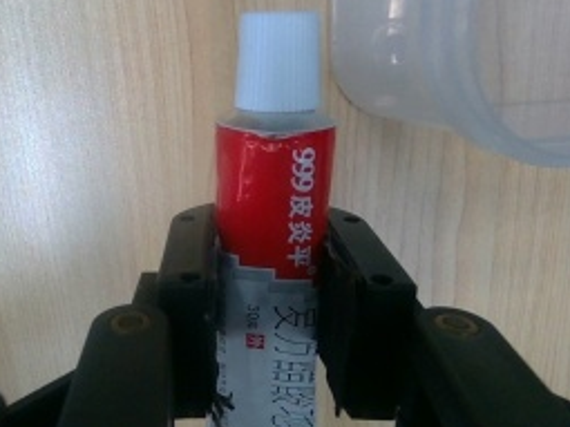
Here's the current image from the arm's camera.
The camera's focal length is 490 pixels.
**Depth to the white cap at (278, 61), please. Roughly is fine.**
8 centimetres

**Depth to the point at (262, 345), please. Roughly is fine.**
9 centimetres

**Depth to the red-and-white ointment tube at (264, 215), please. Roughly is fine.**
9 centimetres

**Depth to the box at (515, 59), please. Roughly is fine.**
23 centimetres

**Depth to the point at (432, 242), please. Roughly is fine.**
25 centimetres

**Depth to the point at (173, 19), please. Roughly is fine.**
19 centimetres

